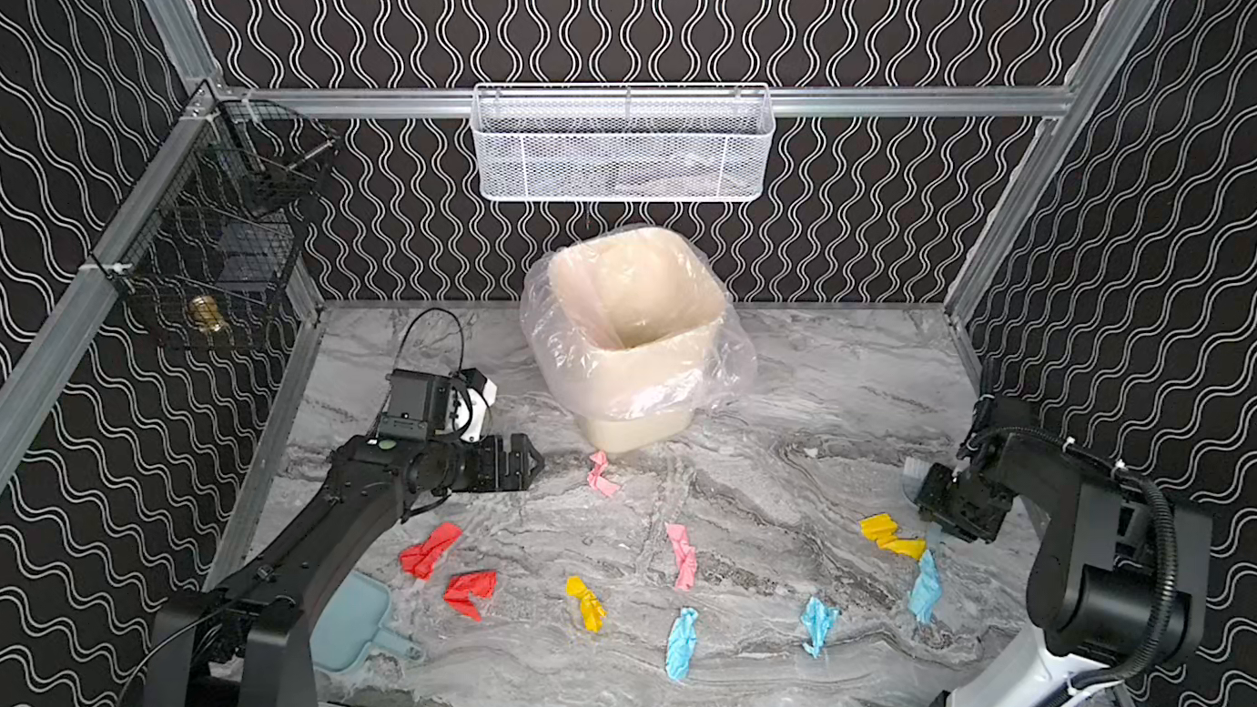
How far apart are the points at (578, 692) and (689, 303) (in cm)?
51.7
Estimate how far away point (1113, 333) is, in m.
0.88
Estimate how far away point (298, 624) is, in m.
0.44
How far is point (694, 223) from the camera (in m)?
1.14
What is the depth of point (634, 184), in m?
0.91
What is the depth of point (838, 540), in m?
0.95
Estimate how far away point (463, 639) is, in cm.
86.4
